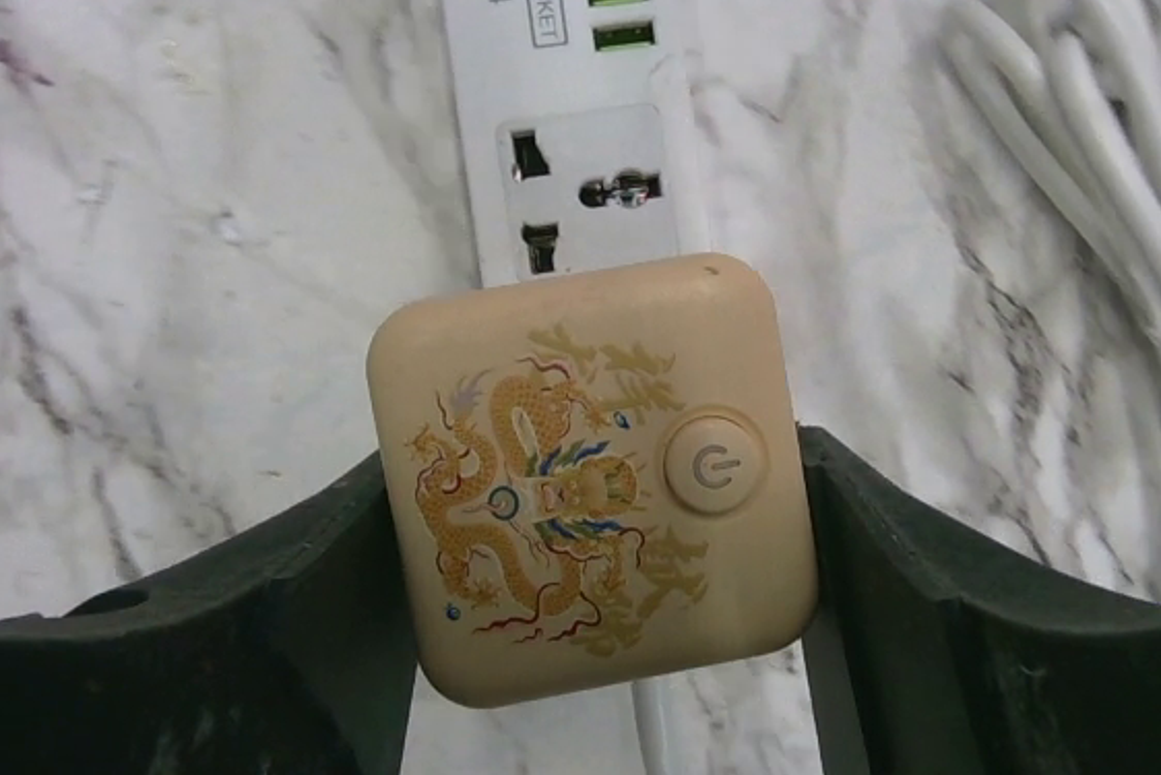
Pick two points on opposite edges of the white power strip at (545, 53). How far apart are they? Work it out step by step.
Real size: about 5.7 cm
Edges: (452, 65), (679, 36)
Size in the image = sqrt((679 - 452)^2 + (65 - 36)^2) = 229 px
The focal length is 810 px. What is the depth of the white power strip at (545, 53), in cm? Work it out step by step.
Distance = focal length * real size / size in the image = 810 * 5.7 / 229 = 20.2 cm
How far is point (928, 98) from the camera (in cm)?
21.3
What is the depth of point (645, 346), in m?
0.106
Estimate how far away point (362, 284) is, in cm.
19.2
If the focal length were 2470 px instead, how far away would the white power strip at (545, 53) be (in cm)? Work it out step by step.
Distance = focal length * real size / size in the image = 2470 * 5.7 / 229 = 61.5 cm
